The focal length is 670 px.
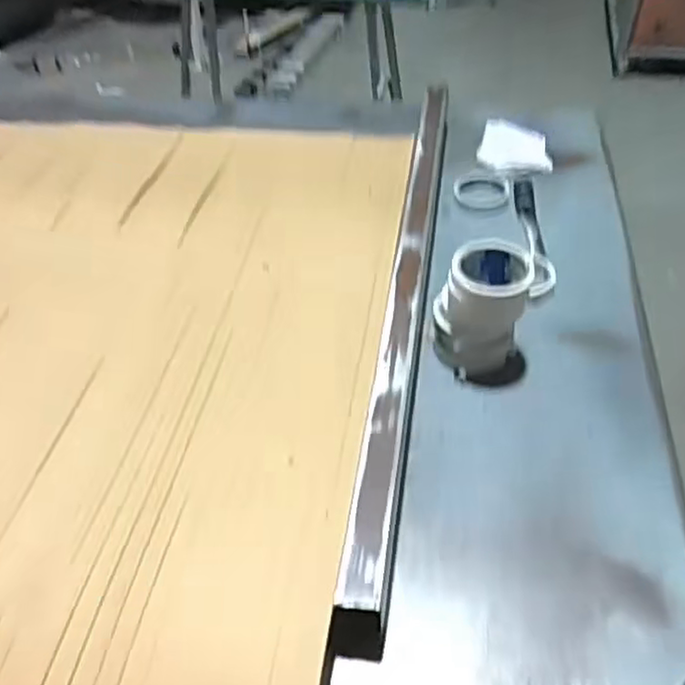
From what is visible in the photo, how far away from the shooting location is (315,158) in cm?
103.7

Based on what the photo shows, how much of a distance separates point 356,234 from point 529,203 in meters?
0.31

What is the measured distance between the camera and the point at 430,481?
72.2cm

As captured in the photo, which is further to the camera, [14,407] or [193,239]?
[193,239]

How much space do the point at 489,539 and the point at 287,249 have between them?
1.478 feet

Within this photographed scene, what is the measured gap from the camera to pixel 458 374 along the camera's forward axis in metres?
0.81

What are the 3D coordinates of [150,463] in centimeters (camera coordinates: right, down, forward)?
(-19.6, 12.4, 68.7)

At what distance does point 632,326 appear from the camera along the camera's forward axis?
2.809 ft

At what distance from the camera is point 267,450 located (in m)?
0.70

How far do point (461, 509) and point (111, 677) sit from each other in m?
0.36

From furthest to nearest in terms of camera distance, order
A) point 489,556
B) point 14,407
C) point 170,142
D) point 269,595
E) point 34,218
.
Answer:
point 170,142, point 34,218, point 14,407, point 489,556, point 269,595

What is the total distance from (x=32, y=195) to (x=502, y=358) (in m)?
0.76

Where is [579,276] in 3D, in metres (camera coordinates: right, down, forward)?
(0.331, -0.092, 0.944)

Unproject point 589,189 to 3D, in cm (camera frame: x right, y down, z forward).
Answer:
(36.9, -22.9, 101.0)

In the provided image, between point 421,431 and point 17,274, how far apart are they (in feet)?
1.92

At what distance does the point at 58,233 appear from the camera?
0.98 m

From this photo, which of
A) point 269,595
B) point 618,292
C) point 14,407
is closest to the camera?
point 269,595

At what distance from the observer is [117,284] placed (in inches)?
35.05

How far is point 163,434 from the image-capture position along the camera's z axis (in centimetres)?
71.6

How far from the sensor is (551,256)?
3.213 feet

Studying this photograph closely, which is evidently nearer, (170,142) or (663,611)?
(663,611)

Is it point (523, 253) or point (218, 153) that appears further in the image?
point (218, 153)

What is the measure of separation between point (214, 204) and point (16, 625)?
0.60m
